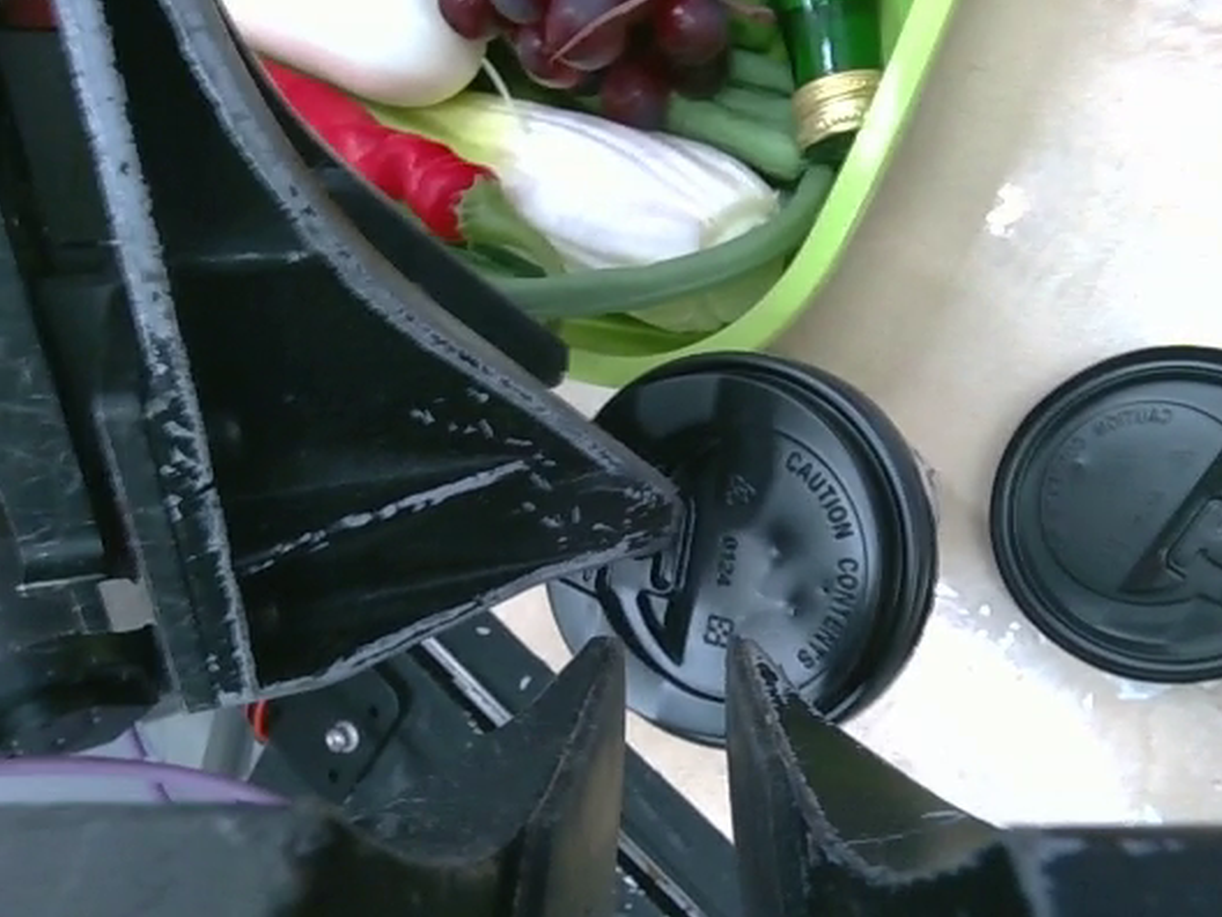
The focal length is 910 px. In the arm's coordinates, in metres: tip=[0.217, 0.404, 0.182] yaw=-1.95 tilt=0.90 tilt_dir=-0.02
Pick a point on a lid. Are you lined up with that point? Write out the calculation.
Lid: at (1179, 499)
Where the gripper would land if it went straight down: (757, 622)
Gap right in the image: about 0.086 m
Gap up in the image: about 0.025 m
Image right, in the arm's axes = (cos(yaw), sin(yaw)) = (cos(-1.95), sin(-1.95)) = (-0.370, -0.929)
Image up, in the arm's axes = (-sin(yaw), cos(yaw)) = (0.929, -0.370)
Move = gap right * image right + gap up * image up = 0.086 * (-0.370, -0.929) + 0.025 * (0.929, -0.370) = (-0.009, -0.089) m
New position = tip + move = (0.217, 0.404) + (-0.009, -0.089) = (0.208, 0.315) m
Distance to move = sqrt((-0.009)^2 + (-0.089)^2) = 0.089 m
Lined up (within 0.02 m)? 0.089 >= 0.02, so no
